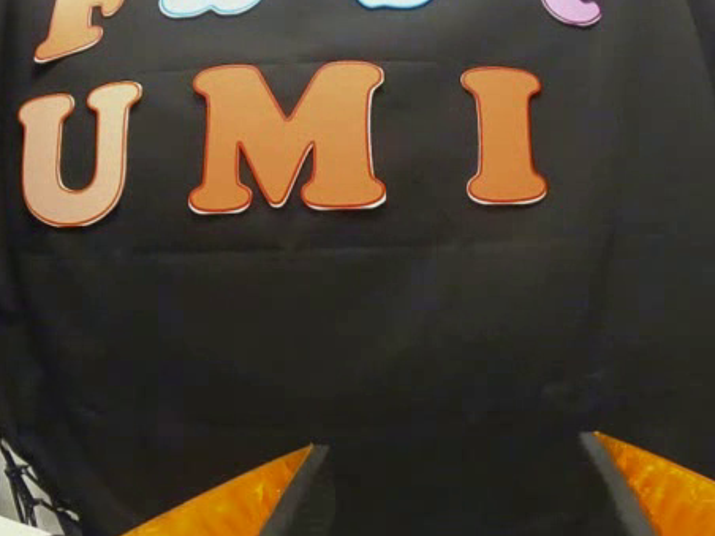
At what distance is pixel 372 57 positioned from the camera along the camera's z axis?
1038 millimetres

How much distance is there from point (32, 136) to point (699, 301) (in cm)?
164.5

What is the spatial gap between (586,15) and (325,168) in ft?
2.596

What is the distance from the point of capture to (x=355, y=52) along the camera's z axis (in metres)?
1.037

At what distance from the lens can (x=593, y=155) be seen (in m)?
1.044

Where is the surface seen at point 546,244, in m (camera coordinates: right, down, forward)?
(0.397, -0.056, 1.040)

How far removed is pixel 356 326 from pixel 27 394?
0.963 metres

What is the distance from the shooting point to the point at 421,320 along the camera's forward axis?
3.413ft

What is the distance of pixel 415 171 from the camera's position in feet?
3.409

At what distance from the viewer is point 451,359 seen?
1.041 meters

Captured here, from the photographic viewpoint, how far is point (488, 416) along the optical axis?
1.042 metres

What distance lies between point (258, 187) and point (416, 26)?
21.30 inches

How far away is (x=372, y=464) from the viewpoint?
1054 millimetres

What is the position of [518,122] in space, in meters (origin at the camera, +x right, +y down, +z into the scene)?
(0.341, -0.364, 1.044)

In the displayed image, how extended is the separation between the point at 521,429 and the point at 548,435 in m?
0.068

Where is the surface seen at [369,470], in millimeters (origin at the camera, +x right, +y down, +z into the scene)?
(10, 506, 1055)

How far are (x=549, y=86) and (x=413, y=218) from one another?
0.477 meters

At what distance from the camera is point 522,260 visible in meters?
1.040
